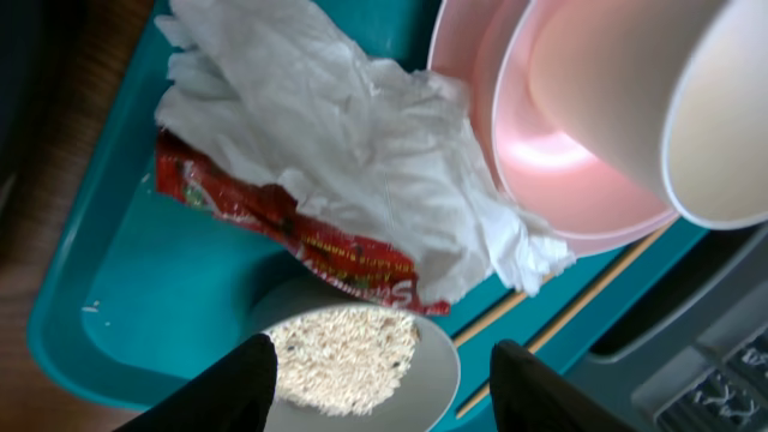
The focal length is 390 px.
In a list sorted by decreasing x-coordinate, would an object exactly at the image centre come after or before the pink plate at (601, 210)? after
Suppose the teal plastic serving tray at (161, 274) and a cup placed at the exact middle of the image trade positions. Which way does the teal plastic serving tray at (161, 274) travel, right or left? right
